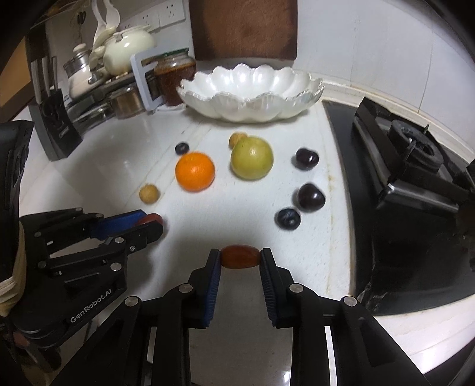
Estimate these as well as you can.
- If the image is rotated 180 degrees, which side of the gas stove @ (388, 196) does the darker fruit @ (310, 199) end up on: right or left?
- Right.
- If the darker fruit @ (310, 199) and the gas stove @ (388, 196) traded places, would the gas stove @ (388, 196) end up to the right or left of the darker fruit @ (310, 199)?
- Left.
